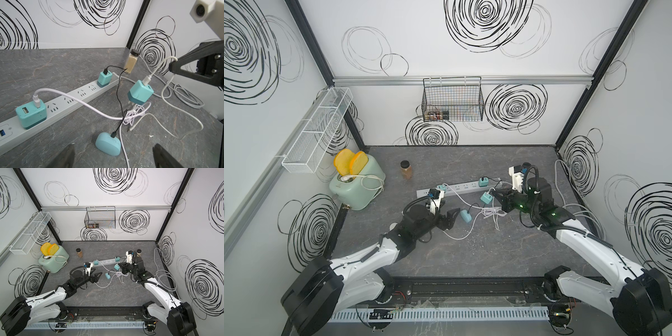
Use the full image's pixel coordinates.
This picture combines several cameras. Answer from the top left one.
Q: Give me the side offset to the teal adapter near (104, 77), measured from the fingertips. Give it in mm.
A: It comes to 26 mm left.
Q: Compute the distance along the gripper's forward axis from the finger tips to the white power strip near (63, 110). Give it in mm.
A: I'd say 136 mm.
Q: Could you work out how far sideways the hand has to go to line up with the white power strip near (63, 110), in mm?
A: 121 mm left, more or less.
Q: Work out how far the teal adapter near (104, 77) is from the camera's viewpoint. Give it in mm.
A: 312 mm or so.
